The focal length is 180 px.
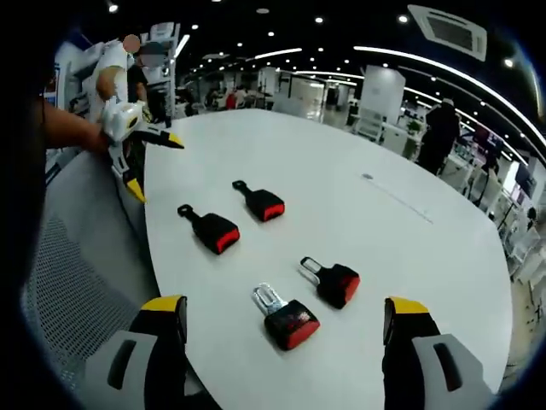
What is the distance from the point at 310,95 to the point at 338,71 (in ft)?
4.499

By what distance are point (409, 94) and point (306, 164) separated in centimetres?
546.6

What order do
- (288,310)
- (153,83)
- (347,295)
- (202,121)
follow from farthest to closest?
(153,83) > (202,121) > (347,295) > (288,310)

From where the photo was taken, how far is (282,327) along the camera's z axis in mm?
163

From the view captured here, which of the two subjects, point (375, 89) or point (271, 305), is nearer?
point (271, 305)

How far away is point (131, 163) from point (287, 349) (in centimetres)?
38.2

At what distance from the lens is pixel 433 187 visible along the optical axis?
0.609 m

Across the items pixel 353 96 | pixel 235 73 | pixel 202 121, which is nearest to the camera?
pixel 202 121

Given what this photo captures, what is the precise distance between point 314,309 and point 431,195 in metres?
0.678

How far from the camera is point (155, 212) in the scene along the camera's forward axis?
12.76 inches

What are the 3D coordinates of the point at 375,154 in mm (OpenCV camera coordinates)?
(498, -293, 802)

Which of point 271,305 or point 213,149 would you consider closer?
point 271,305

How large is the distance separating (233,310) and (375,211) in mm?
377

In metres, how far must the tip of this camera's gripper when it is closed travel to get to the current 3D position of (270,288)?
0.115

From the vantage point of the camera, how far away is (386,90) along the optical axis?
11.229 feet

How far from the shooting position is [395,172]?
25.51 inches

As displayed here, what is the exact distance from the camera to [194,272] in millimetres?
235

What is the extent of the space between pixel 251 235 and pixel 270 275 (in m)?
0.084

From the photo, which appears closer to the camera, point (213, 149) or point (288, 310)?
point (288, 310)

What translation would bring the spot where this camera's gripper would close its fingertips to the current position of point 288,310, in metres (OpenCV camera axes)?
(0.007, 0.048, 0.055)

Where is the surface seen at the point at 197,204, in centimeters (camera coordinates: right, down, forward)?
(-17.2, -1.5, 35.8)

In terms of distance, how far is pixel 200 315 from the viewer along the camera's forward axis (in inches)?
7.29

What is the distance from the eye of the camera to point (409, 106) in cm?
342.0

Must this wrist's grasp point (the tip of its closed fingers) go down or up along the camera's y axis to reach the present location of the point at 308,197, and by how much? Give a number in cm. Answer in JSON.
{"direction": "up", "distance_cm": 9.3}

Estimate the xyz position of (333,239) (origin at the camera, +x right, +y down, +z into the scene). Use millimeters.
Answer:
(99, 51, 315)

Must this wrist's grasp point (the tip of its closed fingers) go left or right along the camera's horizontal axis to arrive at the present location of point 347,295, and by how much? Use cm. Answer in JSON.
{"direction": "right", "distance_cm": 8.4}

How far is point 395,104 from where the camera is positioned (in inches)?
136.19
